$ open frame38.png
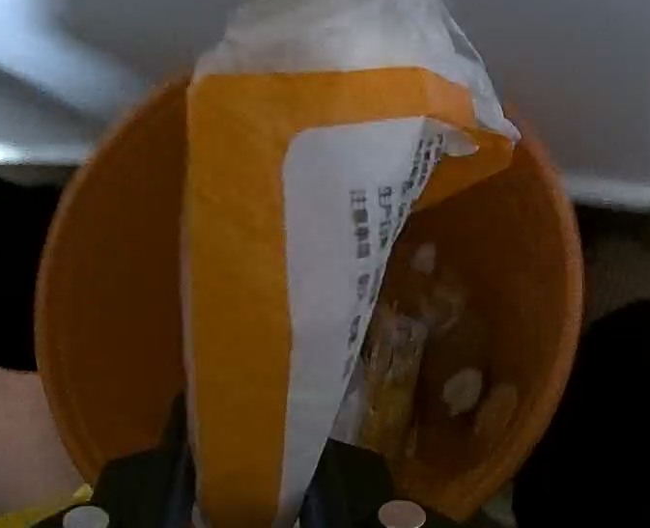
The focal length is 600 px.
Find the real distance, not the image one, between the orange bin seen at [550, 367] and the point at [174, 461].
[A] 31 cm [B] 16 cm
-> [B]
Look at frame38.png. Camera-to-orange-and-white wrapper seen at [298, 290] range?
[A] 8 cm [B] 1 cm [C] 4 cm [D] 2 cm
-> [A]
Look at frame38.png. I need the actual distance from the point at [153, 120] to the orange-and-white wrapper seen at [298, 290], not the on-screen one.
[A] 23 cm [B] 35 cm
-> [A]
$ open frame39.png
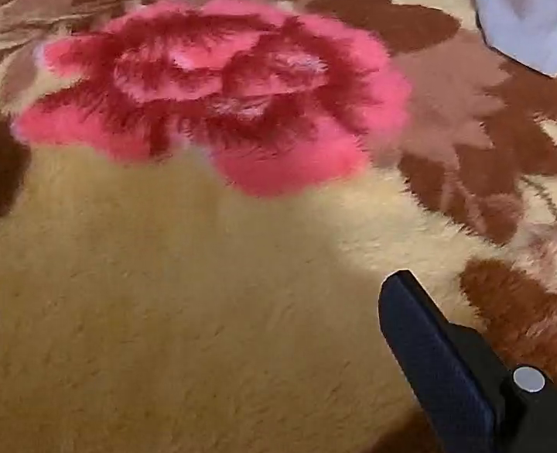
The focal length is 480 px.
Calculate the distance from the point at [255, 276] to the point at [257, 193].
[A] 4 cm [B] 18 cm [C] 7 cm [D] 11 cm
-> [A]
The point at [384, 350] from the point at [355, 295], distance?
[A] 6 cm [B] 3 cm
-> [B]
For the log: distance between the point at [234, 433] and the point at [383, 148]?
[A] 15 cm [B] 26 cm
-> [A]
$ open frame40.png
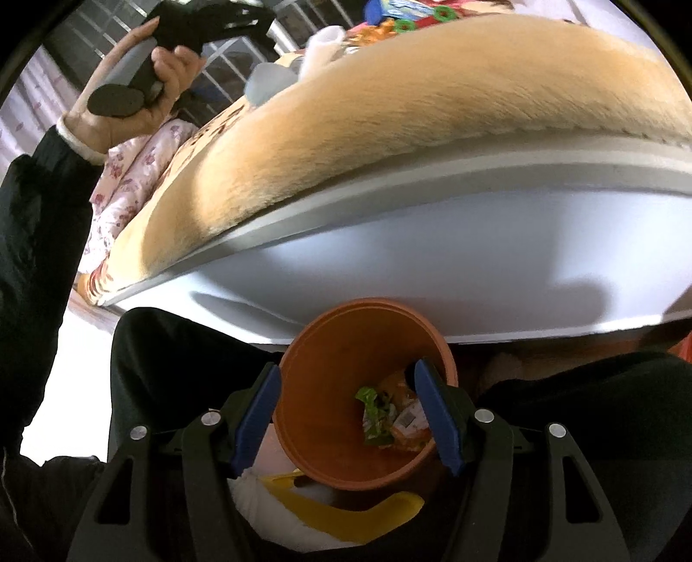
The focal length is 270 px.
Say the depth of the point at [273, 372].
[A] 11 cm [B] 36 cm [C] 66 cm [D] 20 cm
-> [A]
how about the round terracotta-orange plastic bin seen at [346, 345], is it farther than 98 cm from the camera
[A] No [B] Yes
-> [A]
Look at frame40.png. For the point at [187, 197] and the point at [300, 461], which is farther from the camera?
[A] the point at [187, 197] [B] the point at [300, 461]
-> [B]
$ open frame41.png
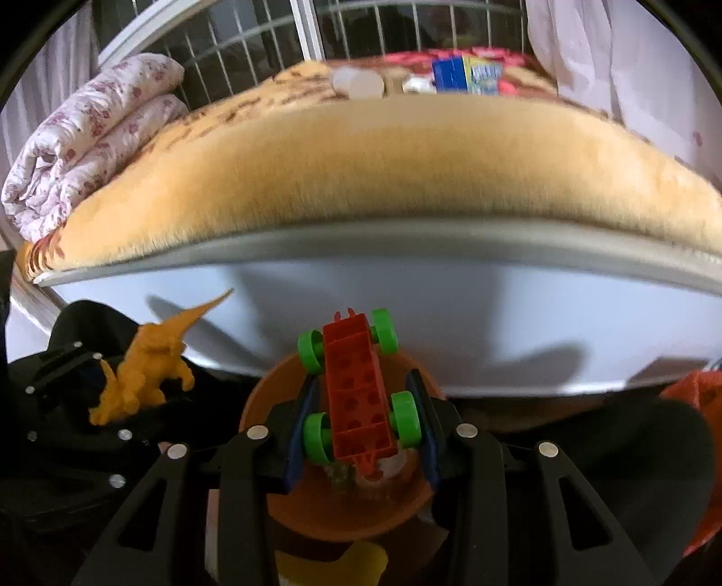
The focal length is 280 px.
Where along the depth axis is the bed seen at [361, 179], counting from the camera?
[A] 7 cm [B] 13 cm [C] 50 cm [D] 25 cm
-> [B]
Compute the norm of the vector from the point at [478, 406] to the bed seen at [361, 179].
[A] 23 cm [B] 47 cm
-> [B]
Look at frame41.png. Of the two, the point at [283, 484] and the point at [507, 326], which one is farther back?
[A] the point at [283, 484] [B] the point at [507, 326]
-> [B]
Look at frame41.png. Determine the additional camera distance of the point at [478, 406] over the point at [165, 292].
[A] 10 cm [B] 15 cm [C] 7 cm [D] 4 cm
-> [B]
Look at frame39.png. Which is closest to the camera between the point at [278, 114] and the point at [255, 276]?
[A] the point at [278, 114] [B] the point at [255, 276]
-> [B]
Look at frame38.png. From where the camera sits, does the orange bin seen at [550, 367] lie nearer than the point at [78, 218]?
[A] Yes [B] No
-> [A]
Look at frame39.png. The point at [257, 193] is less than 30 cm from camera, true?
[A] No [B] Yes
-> [B]
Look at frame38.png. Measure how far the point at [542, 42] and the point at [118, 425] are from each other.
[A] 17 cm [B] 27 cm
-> [B]
